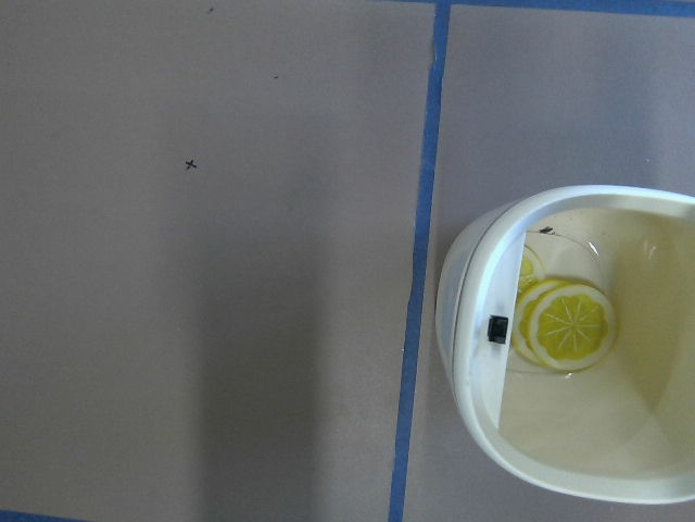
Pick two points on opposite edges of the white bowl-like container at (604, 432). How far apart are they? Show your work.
Physical size ≈ 12.9 cm
Edge pixels: (565, 187), (565, 492)
Apparent size = 492 − 187 = 305 px
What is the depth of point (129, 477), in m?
0.371
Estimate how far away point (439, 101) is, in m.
0.340
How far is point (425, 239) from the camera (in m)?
0.346
